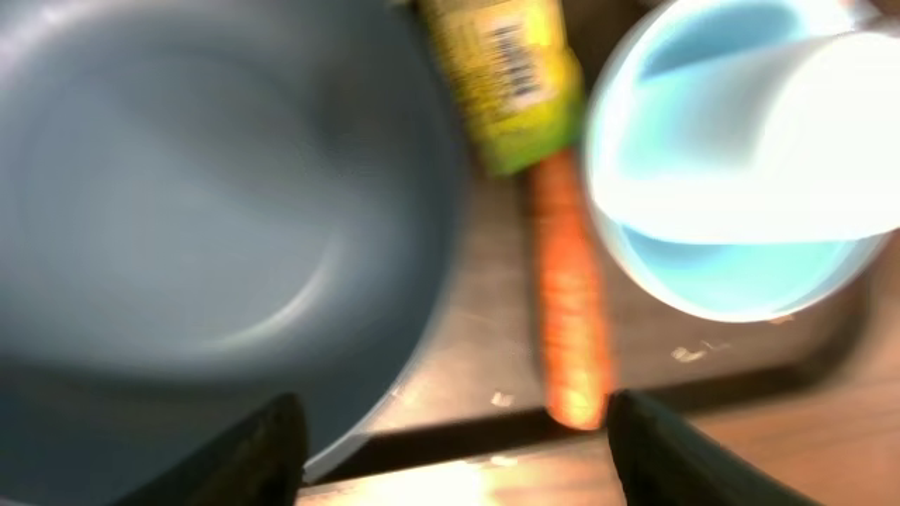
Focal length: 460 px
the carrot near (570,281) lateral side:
right
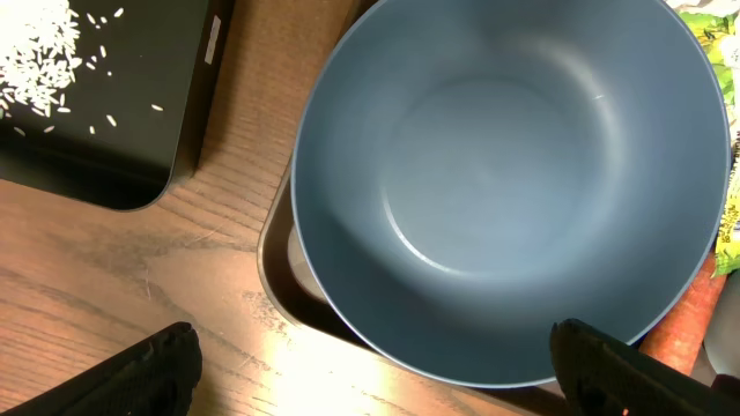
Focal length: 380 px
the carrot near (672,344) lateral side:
right
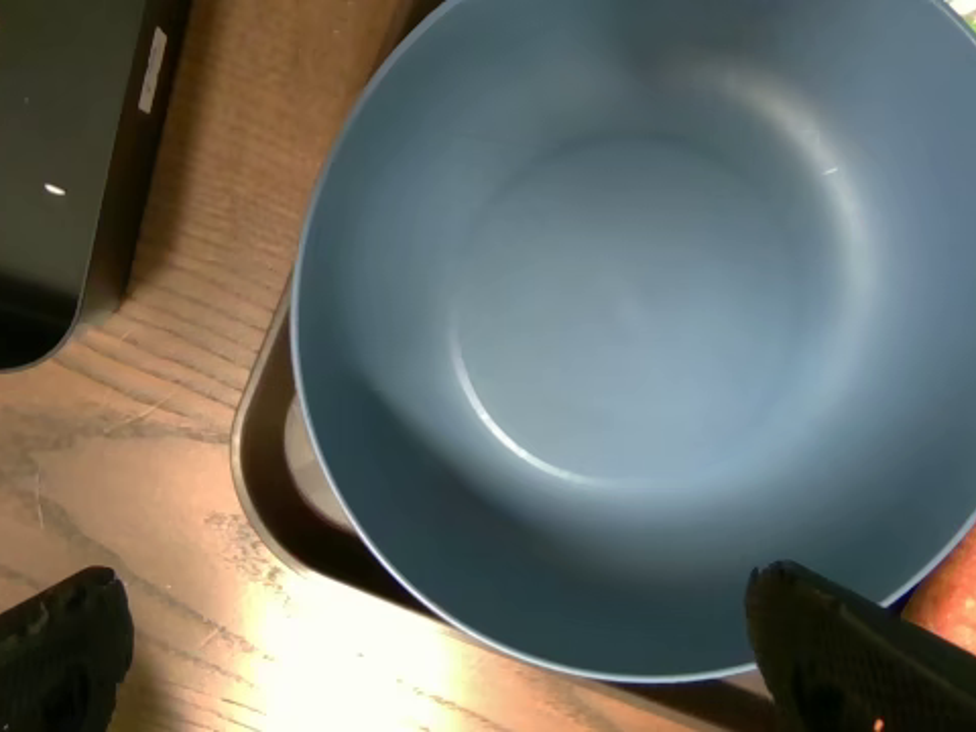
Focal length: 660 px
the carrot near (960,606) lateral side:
right
